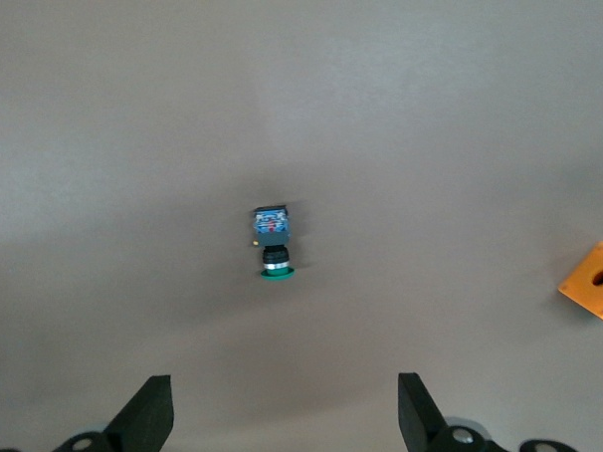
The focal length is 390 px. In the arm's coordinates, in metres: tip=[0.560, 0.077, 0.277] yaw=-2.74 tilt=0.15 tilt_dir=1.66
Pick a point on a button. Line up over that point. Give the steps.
Button: pixel (271, 242)
Spot straight below the gripper: (310, 230)
Offset right in the image ~ -0.040 m
Offset up in the image ~ -0.006 m
Image right, in the arm's axes = (cos(yaw), sin(yaw)) = (cos(-2.74), sin(-2.74)) = (-0.920, -0.391)
Image up, in the arm's axes = (-sin(yaw), cos(yaw)) = (0.391, -0.920)
Move = offset right * image right + offset up * image up = -0.040 * (-0.920, -0.391) + (-0.006) * (0.391, -0.920) = (0.034, 0.021) m
Target = tip + move = (0.560, 0.077) + (0.034, 0.021) = (0.594, 0.098) m
Length of the move = sqrt(0.034**2 + 0.021**2) = 0.040 m
Lined up to begin with (within 0.02 m)? 0.040 >= 0.02, so no
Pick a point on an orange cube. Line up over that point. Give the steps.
Orange cube: pixel (598, 285)
Spot straight below the gripper: (310, 230)
Offset right in the image ~ 0.313 m
Offset up in the image ~ -0.057 m
Image right, in the arm's axes = (cos(yaw), sin(yaw)) = (cos(-2.74), sin(-2.74)) = (-0.920, -0.391)
Image up, in the arm's axes = (-sin(yaw), cos(yaw)) = (0.391, -0.920)
Move = offset right * image right + offset up * image up = 0.313 * (-0.920, -0.391) + (-0.057) * (0.391, -0.920) = (-0.310, -0.070) m
Target = tip + move = (0.560, 0.077) + (-0.310, -0.070) = (0.250, 0.007) m
Length of the move = sqrt((-0.310)**2 + (-0.070)**2) = 0.318 m
Lined up to begin with (within 0.02 m)? 0.318 >= 0.02, so no
